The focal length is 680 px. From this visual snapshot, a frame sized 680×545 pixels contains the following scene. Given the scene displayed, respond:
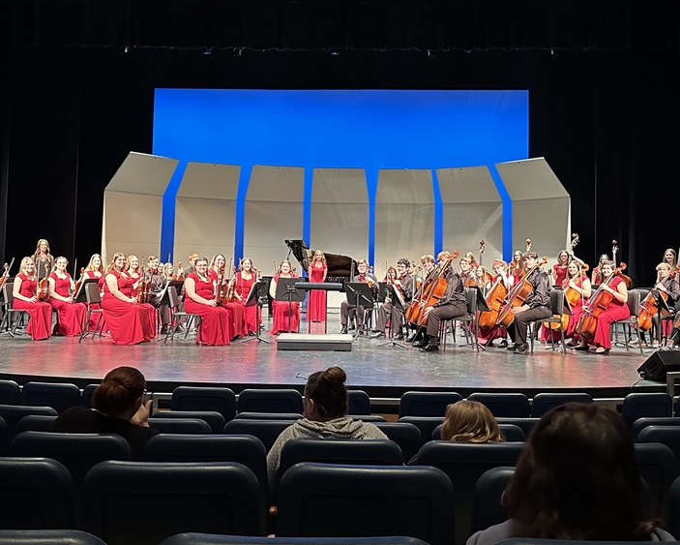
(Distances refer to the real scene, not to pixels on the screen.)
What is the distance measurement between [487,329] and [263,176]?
322 inches

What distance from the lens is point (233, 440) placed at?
2431 mm

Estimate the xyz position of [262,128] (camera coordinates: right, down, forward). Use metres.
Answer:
(-1.96, -3.66, 17.15)

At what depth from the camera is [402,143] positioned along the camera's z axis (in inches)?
666

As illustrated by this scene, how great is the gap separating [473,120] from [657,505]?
48.5 ft

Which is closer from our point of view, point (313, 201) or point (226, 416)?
point (226, 416)

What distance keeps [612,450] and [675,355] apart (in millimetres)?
5841

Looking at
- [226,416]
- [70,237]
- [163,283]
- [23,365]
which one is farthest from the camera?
[70,237]

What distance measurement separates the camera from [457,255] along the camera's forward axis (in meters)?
10.3

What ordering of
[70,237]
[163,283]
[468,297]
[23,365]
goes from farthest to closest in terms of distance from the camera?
[70,237] → [163,283] → [468,297] → [23,365]

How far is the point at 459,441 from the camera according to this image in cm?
261

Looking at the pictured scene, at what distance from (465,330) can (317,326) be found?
10.1 feet

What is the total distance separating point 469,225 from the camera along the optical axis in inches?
629

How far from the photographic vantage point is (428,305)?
9.90 m

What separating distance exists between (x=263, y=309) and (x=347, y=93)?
5892 mm

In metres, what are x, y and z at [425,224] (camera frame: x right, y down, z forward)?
(2.04, -1.16, 16.26)

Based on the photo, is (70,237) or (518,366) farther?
(70,237)

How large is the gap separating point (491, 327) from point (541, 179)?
6063mm

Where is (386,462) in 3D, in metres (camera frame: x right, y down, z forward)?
(0.17, 0.68, 2.48)

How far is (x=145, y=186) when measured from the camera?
15.8 m

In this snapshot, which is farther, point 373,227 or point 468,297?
point 373,227

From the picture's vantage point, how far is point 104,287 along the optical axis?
395 inches

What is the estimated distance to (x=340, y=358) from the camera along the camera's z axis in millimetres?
8514
